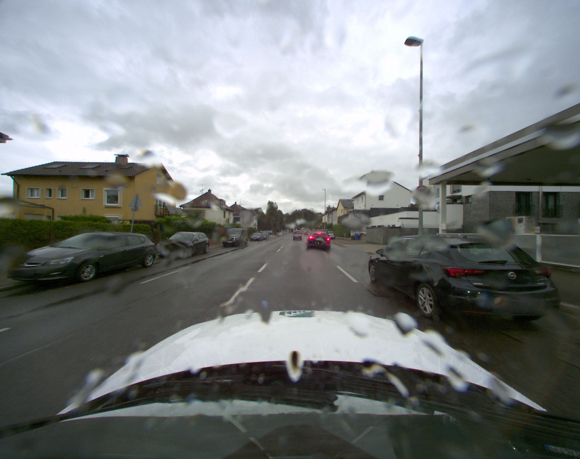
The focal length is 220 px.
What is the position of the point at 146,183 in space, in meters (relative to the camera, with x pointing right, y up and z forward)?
(-16.35, 4.92, 24.06)

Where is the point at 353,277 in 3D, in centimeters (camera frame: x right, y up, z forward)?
(196, -159, 712)

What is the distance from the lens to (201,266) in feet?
32.4

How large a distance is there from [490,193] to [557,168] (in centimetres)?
878

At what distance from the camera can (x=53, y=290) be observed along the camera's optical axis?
232 inches

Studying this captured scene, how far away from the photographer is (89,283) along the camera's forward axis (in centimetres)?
665

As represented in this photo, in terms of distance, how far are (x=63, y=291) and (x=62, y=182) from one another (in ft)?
82.0

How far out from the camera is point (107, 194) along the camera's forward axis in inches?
884

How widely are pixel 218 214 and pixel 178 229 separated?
92.2 ft

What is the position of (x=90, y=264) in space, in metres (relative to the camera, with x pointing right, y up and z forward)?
(-6.42, -1.11, 6.83)

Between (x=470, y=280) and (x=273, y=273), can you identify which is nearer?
(x=470, y=280)

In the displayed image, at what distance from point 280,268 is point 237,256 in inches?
214

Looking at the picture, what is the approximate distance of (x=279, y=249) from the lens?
18697mm

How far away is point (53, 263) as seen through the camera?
20.3 ft

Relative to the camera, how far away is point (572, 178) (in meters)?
12.7

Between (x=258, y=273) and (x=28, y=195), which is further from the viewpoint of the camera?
(x=28, y=195)

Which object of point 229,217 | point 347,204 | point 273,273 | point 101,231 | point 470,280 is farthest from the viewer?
point 347,204

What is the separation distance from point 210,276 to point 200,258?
6060mm

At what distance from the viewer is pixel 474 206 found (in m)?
20.6

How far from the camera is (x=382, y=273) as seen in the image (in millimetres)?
5588

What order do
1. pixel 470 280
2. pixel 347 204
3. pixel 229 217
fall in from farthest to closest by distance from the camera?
pixel 347 204
pixel 229 217
pixel 470 280

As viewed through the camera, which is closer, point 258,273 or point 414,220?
point 258,273

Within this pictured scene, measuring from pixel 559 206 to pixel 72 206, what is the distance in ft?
151
